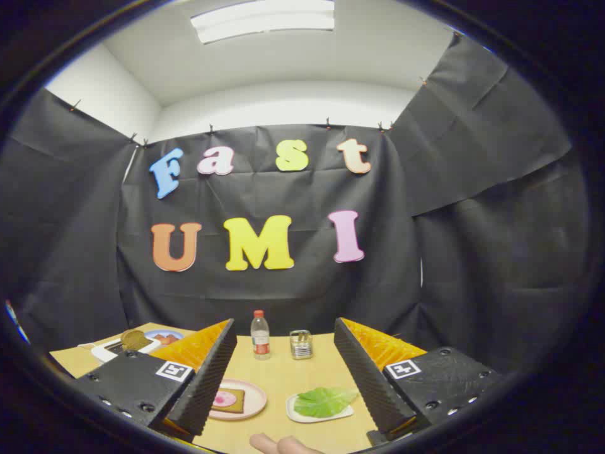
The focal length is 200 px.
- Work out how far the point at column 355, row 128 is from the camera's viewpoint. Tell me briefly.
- From the viewpoint of this photo, the point at column 355, row 128 is 1154 millimetres away.
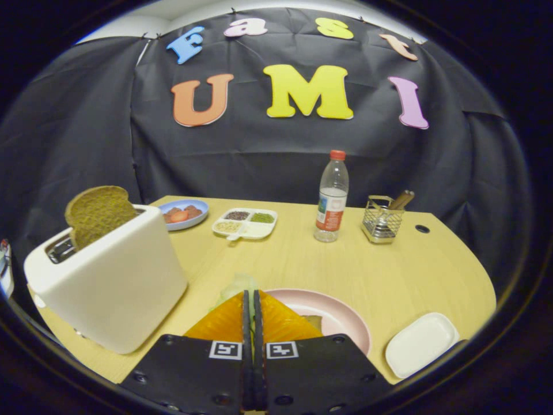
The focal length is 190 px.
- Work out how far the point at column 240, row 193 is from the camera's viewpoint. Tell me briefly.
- From the viewpoint of this photo, the point at column 240, row 193 is 784 millimetres away.
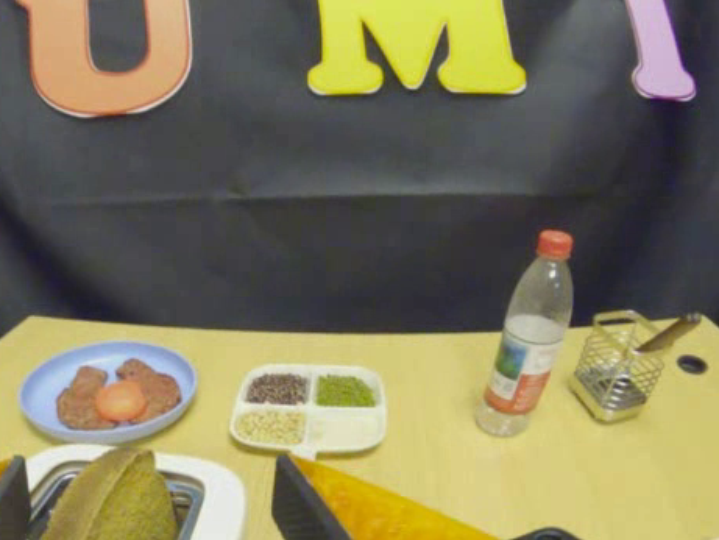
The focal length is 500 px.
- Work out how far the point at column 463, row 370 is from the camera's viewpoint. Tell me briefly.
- From the viewpoint of this photo, the point at column 463, row 370 is 622 millimetres away.
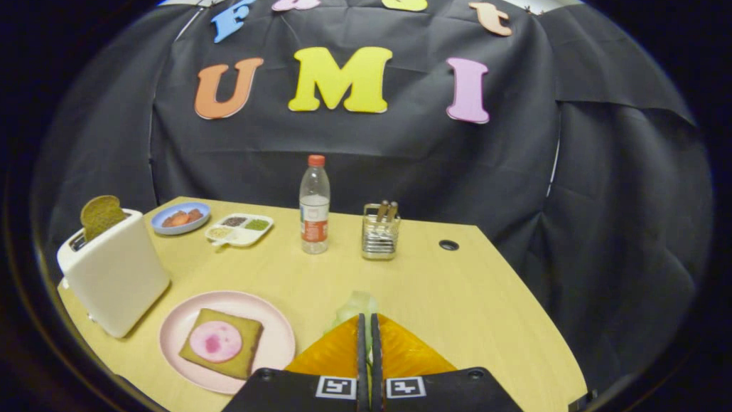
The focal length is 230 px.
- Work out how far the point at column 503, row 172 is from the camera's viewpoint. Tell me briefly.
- From the viewpoint of this photo, the point at column 503, row 172 is 733 millimetres away.
